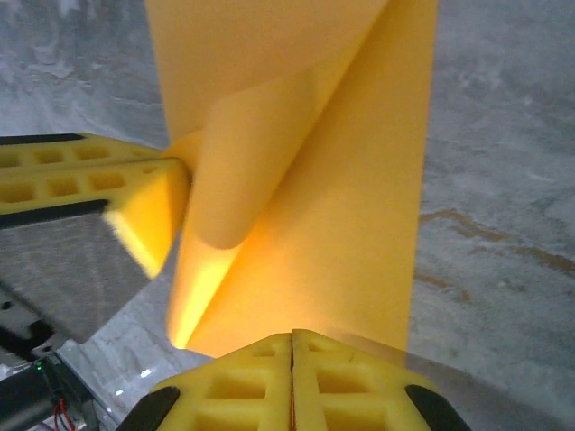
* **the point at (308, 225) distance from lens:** 0.102 meters
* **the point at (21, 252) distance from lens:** 0.091 meters
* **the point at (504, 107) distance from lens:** 0.064 meters
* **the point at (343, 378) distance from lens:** 0.072 meters
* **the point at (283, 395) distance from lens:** 0.062 meters
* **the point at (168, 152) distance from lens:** 0.130 meters
